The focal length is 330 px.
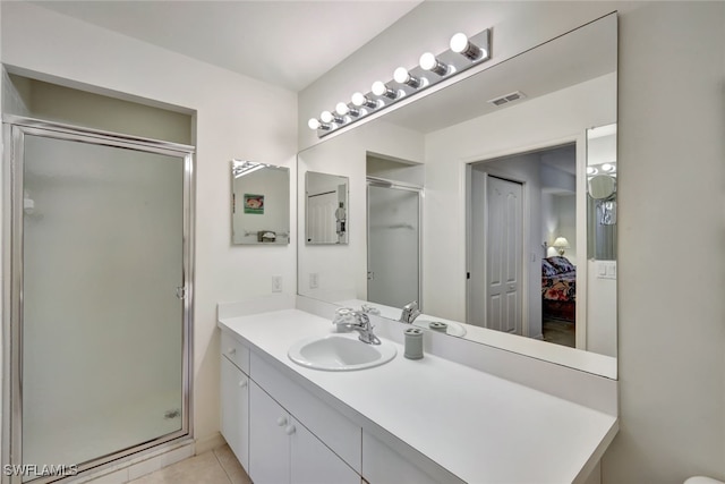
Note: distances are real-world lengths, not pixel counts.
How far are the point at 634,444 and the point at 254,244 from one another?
1982 millimetres

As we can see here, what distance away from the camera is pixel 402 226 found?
5.49 ft

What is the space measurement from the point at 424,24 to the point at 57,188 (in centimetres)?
202

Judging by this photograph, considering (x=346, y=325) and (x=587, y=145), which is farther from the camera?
(x=346, y=325)

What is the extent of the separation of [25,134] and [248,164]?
1.02m

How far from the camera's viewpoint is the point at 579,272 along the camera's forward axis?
1.03 meters

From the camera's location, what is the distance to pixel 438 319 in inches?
56.8

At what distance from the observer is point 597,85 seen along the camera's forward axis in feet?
3.19

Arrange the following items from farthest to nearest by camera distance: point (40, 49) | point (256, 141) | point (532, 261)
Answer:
1. point (256, 141)
2. point (40, 49)
3. point (532, 261)

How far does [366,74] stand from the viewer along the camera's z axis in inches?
69.8

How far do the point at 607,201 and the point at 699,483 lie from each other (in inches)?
27.9

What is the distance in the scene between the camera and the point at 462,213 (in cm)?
139

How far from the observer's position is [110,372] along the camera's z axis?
76.8 inches

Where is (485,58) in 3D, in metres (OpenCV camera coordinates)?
(0.46, -0.69, 1.23)

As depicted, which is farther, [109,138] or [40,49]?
[109,138]

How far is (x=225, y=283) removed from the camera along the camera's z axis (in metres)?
2.01

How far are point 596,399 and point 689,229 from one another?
526 mm

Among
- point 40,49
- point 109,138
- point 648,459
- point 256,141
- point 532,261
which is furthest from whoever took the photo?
point 256,141

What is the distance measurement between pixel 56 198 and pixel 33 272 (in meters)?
0.39

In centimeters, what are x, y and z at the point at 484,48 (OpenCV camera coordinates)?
(46, -73, 122)

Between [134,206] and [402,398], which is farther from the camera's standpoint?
[134,206]

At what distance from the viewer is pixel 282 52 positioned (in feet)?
6.02

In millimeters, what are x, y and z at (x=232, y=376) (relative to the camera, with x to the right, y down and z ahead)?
(-724, 752, 1815)
